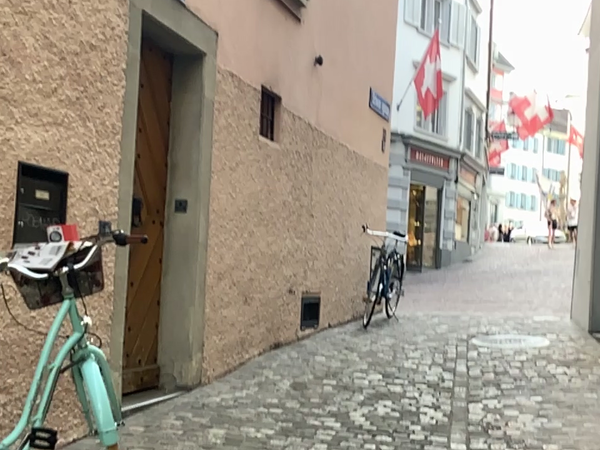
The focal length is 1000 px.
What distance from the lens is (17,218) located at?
13.8 ft

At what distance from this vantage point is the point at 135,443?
16.1 ft

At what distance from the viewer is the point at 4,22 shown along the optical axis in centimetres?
410

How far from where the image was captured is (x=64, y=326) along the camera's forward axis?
3.75 metres
